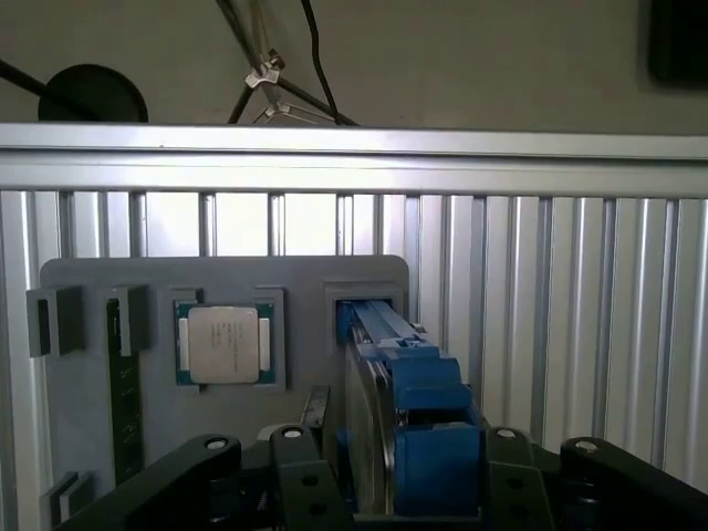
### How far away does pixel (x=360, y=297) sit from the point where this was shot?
10 inches

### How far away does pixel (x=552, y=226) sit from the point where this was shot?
11 inches

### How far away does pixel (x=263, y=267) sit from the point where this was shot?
10 inches

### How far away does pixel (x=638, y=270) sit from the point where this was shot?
11 inches

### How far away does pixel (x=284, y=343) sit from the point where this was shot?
10 inches

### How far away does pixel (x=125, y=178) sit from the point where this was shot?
10 inches

